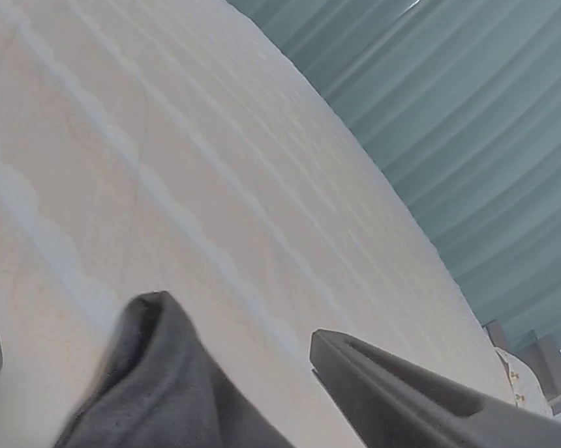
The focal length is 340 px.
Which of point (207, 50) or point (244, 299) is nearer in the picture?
point (244, 299)

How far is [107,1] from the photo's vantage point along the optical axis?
0.857 ft

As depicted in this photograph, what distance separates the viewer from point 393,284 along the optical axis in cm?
46.2

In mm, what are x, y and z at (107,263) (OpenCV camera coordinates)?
(-67, 18, 124)

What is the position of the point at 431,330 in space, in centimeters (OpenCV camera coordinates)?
(22.9, 15.7, 51.5)

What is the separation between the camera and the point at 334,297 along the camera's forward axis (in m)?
0.287

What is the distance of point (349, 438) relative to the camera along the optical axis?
203 millimetres

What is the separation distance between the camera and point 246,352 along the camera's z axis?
16.7cm

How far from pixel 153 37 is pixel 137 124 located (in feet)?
0.552

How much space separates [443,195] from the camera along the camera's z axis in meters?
1.392

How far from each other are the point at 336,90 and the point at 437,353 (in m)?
1.082

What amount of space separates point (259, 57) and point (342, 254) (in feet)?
1.566

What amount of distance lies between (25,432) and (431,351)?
1.594 ft

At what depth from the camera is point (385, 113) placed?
1318 mm

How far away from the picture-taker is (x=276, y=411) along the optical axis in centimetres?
16.3

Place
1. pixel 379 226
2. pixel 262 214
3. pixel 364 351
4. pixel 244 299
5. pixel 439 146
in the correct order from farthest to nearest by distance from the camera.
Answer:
pixel 439 146 > pixel 379 226 > pixel 262 214 > pixel 244 299 > pixel 364 351

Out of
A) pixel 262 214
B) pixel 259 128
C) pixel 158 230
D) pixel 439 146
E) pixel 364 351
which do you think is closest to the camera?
pixel 364 351

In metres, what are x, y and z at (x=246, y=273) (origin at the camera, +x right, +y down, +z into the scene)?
(-0.019, 0.029, 0.203)

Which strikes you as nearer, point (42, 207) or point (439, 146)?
point (42, 207)

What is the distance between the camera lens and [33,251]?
98 millimetres

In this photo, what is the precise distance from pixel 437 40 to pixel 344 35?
1.160 feet

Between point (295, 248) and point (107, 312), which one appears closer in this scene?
point (107, 312)

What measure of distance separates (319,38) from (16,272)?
1.404 meters
